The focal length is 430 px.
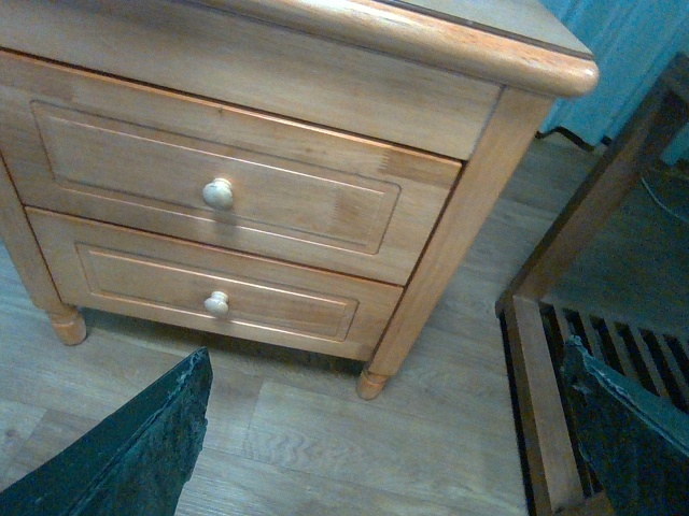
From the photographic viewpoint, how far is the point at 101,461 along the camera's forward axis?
0.216 ft

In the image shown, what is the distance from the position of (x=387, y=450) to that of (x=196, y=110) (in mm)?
487

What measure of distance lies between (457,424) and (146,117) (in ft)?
1.848

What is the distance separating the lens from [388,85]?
0.292 m

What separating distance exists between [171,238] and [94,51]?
0.570 feet

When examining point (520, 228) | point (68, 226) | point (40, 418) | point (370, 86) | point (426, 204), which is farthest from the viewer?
point (520, 228)

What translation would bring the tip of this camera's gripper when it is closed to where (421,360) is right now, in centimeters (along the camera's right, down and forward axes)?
(11.6, 13.6, 59.6)

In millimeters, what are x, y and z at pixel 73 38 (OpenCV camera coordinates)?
(-183, -152, 286)

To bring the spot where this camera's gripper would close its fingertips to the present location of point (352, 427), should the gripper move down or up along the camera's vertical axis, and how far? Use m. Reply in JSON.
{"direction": "down", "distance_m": 0.207}

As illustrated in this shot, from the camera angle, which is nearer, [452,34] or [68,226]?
[452,34]

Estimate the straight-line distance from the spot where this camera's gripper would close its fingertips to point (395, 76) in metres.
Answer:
0.240

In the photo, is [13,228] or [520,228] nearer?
[13,228]

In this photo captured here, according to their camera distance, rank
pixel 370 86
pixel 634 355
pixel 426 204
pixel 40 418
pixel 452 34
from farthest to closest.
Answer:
pixel 634 355
pixel 40 418
pixel 426 204
pixel 370 86
pixel 452 34

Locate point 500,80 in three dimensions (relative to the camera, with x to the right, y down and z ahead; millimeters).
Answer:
(102, -121, 280)

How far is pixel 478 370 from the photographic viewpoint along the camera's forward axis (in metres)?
0.707

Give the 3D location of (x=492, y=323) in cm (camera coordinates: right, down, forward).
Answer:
(27.1, 11.0, 78.7)

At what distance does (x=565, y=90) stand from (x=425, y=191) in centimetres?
12.0

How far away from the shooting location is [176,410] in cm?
8.3

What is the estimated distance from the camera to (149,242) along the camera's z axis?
41.9 centimetres

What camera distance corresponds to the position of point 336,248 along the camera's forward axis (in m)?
0.405

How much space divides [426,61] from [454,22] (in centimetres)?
2.7

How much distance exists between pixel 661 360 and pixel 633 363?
5.9 centimetres

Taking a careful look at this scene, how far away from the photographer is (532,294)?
29.82 inches

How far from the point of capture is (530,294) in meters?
0.758

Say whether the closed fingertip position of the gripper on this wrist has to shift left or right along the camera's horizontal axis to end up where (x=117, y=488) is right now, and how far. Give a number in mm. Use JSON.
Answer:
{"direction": "left", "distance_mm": 44}

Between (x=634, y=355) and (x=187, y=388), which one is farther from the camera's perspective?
(x=634, y=355)

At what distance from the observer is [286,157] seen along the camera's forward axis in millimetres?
338
